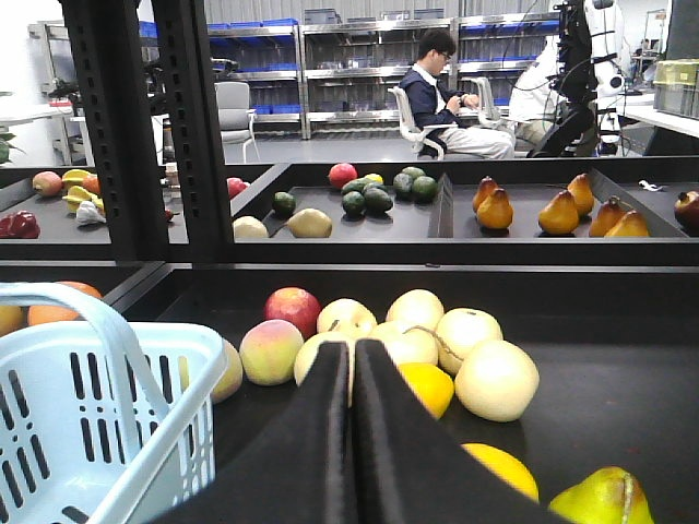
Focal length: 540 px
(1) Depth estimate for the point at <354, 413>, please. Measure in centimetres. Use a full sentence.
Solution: Judging by eye, the point at <354, 413> is 10.7 cm from the camera.
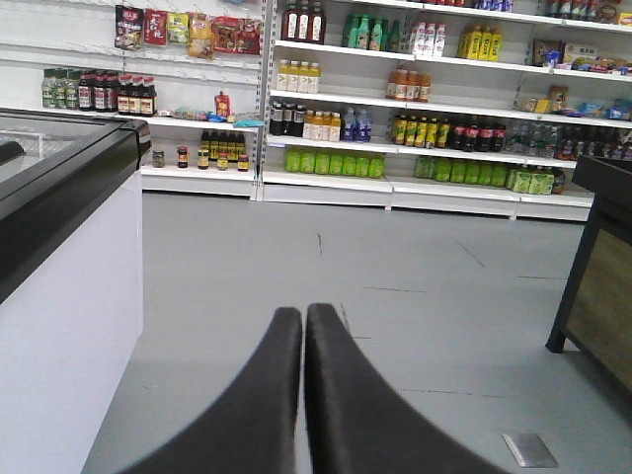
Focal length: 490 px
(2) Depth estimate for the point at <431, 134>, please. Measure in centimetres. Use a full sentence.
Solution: Judging by eye, the point at <431, 134> is 328.8 cm from the camera.
